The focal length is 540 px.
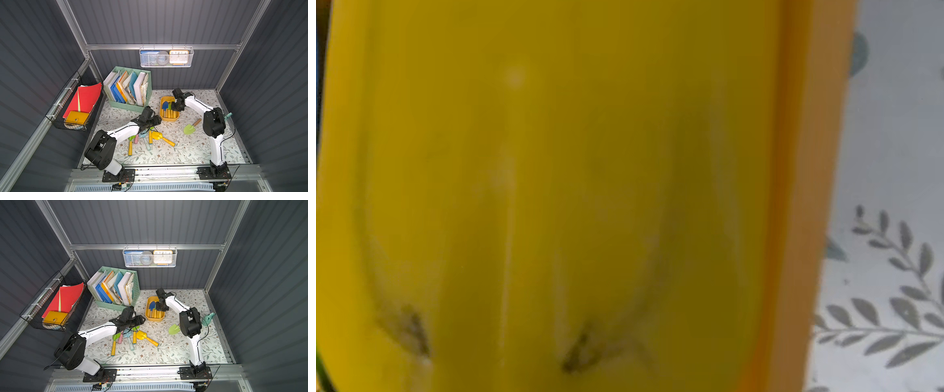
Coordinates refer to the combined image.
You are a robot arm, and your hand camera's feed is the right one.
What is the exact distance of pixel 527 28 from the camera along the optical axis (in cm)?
7.5

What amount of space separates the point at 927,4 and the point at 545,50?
0.358 ft

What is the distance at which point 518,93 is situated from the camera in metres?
0.07

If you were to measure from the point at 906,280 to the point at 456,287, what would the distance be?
121 millimetres

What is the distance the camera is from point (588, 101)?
0.244 ft

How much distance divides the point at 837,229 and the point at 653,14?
0.09 metres

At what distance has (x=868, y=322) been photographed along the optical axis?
0.486 feet

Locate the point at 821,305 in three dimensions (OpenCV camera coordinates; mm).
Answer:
(46, 27, 148)

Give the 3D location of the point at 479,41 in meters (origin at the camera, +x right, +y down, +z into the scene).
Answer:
(-0.020, -0.019, 0.074)

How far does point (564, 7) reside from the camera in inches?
2.98

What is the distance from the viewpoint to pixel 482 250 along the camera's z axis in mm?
64

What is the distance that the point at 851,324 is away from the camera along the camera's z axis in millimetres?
148

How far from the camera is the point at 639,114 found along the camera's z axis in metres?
0.07

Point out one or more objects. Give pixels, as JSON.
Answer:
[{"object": "yellow shovel", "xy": [544, 158]}]
